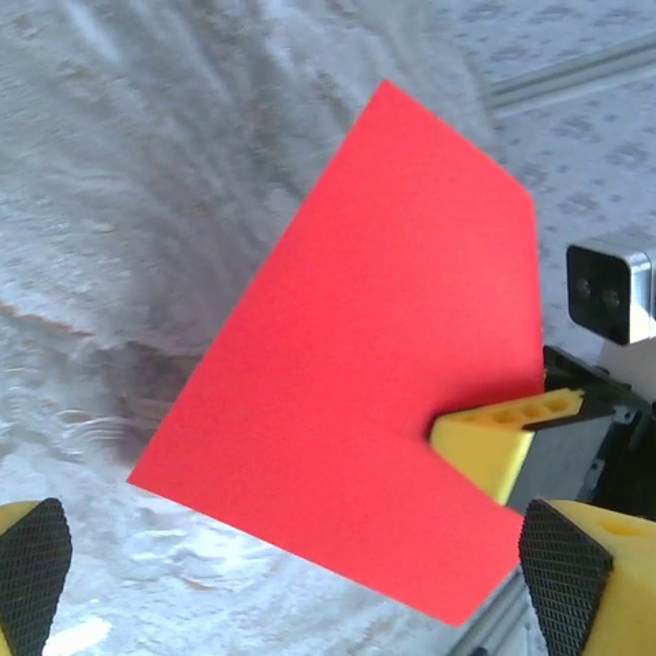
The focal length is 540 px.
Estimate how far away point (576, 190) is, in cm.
77.2
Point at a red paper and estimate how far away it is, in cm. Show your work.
Pixel: (391, 313)
Opposite edges: (299, 554), (528, 196)
Size in pixels = √((528 - 299)² + (554 - 196)²) = 425 px
Real size ≈ 17.8 cm
Distance from the camera = focal length × real size / size in pixels = 540 × 17.8 / 425 = 22.6 cm
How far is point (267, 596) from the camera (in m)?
0.32
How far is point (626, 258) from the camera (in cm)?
22.0
